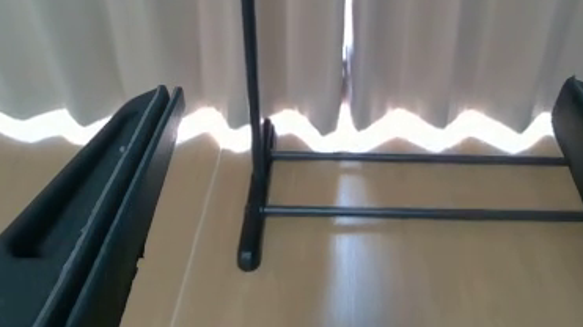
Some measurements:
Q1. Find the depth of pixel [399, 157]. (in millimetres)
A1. 1105

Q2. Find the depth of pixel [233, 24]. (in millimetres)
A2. 997

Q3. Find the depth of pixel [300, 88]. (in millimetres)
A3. 1127

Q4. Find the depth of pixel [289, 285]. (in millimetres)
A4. 904

